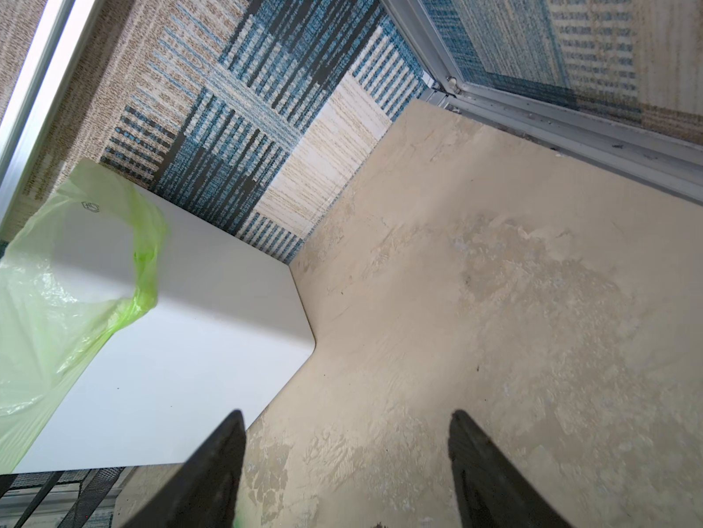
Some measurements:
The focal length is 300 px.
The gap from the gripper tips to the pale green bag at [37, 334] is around 11.9 inches.
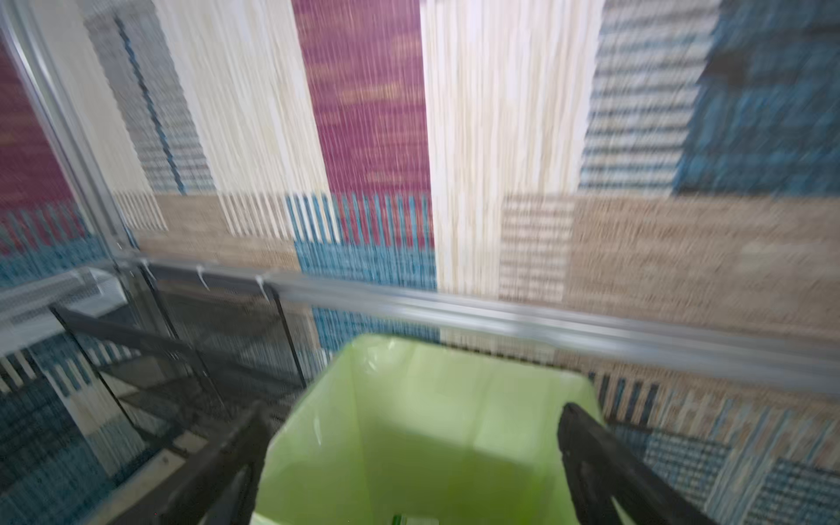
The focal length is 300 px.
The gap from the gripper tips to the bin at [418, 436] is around 14.9 inches.
